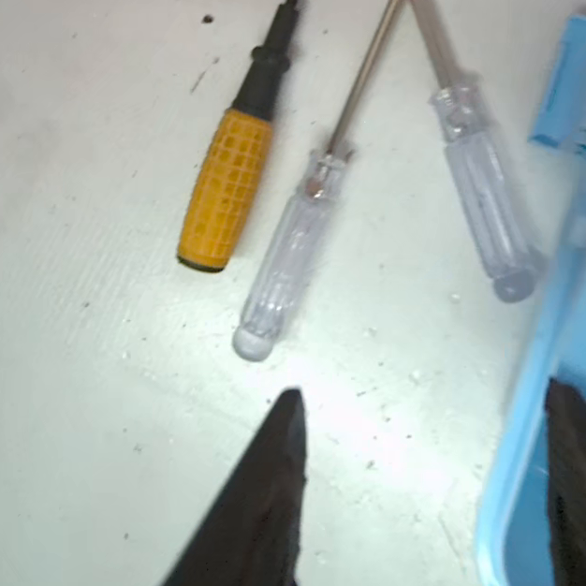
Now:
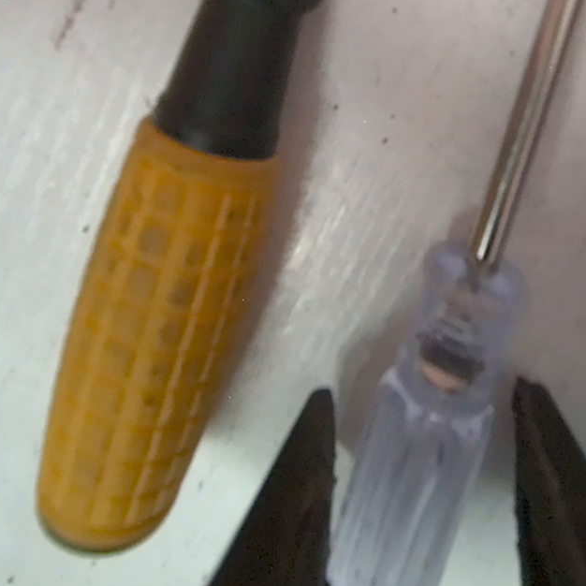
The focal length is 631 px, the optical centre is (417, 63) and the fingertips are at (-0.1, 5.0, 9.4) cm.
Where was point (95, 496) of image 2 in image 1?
[202, 241]
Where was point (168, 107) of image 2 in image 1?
[237, 101]
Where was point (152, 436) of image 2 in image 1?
[224, 218]
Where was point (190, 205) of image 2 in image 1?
[242, 131]
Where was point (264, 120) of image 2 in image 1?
[270, 107]
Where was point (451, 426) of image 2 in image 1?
[315, 212]
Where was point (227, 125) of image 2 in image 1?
[258, 107]
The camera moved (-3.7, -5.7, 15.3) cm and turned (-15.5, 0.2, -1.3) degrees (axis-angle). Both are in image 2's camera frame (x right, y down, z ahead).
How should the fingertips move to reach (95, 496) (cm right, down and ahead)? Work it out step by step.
In image 1: (202, 241)
Lens distortion: small
Without the rotation = (202, 241) rotated by (15.5, -0.2, 1.3) degrees = (206, 61)
Disparity in y = 61 - 496 = -435 px
Pixels from centre = 61 - 63 = -2 px
Depth = (focal length * move down - pixels from centre * move ahead) / disparity = (631 * (-5.7) - (-2) * 15.3) / (-435) = (-3596.7 - (-30.6)) / (-435) = -3566.1 / (-435) = 8.2 cm
Right of the camera ~ -4.2 cm
Down from the camera ~ 5.3 cm
Offset = (right, down, depth) - fingertips = (-4.2, 5.3, 8.2) - (-0.1, 5.0, 9.4) = (-4.1, 0.3, -1.2) cm
Between the fingers? maybe
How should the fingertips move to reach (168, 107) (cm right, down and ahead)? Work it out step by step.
In image 1: (237, 101)
Lens distortion: small
Without the rotation = (237, 101) rotated by (15.5, -0.2, 1.3) degrees = (232, -76)
Disparity in y = -76 - 107 = -183 px
Pixels from centre = -76 - 63 = -139 px
Depth = (focal length * move down - pixels from centre * move ahead) / disparity = (631 * (-5.7) - (-139) * 15.3) / (-183) = (-3596.7 - (-2126.7)) / (-183) = -1470 / (-183) = 8.0 cm
Right of the camera = (x - centre x) * depth / focal length = (168 - 417) * 8.0 / 631 = -3.2 cm
Down from the camera = (y - centre y) * depth / focal length = (107 - 63) * 8.0 / 631 = 0.6 cm
Offset = (right, down, depth) - fingertips = (-3.2, 0.6, 8.0) - (-0.1, 5.0, 9.4) = (-3.1, -4.4, -1.4) cm
Between the fingers? no
